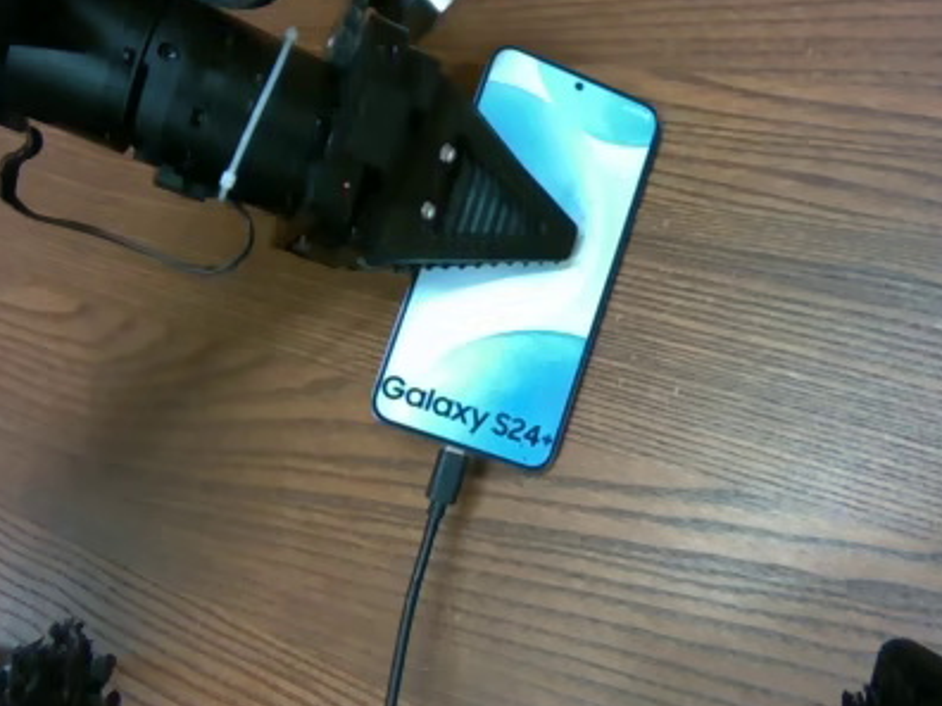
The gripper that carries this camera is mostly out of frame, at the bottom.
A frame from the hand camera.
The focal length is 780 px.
Input: Measured only along the gripper's pointing direction, how far away from the fingertips is the phone @ (491, 345), in cm? Answer in JSON.
Output: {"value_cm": 21.6}
Input: What lateral correction lines the TCP up with the phone @ (491, 345), in cm? Answer in JSON. Use signs: + is left.
Output: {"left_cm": 0.4}
